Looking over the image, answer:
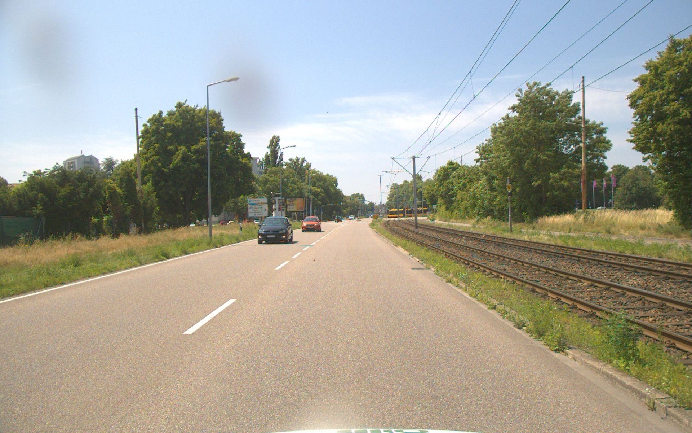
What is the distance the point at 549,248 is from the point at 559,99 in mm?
31906

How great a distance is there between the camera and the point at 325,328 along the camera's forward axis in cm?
794

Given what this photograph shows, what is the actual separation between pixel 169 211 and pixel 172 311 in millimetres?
69262

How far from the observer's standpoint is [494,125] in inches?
2684

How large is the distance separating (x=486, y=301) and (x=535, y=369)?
13.9 feet

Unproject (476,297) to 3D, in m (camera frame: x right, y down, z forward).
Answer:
(2.35, 1.52, 10.96)

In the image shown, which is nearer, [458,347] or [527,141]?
[458,347]

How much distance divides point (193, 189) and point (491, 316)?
238 ft

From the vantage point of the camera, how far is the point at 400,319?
8.70m

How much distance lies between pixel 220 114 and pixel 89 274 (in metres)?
61.3

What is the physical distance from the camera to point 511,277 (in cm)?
1403

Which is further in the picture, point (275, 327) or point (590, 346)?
point (275, 327)

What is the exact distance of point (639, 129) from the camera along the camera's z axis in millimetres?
30272

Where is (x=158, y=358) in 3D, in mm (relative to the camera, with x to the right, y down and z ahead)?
(-2108, 1504, 6340)

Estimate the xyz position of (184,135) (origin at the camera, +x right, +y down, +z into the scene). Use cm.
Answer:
(-2014, -895, 7027)

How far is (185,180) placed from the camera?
222ft

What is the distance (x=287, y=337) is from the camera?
742 cm

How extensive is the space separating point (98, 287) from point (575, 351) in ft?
34.7

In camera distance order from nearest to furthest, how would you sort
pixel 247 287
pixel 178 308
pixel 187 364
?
pixel 187 364
pixel 178 308
pixel 247 287

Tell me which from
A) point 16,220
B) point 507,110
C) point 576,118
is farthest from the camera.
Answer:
point 507,110

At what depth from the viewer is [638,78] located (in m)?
30.9

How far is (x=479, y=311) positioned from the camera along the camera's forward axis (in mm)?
9412

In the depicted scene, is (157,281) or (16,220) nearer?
(157,281)
